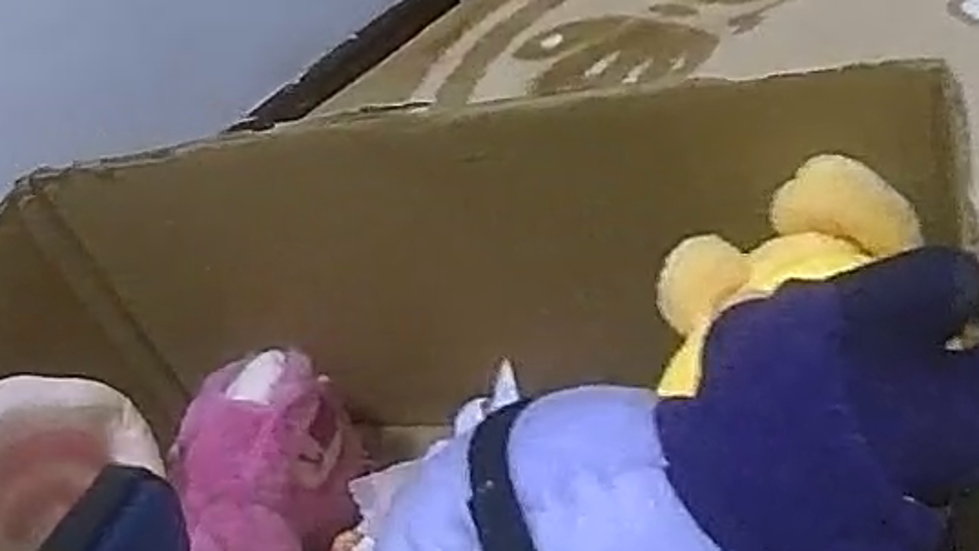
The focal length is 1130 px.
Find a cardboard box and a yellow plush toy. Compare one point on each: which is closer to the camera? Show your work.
Cardboard box: pixel (423, 247), depth ≈ 26.3 cm
Yellow plush toy: pixel (839, 214), depth ≈ 21.8 cm
Depths: 21.8 < 26.3
Closer to the camera: yellow plush toy
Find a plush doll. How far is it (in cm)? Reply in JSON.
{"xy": [708, 526], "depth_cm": 13.8}
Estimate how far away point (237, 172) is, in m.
0.259
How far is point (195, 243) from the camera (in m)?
0.277
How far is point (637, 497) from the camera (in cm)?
14.0
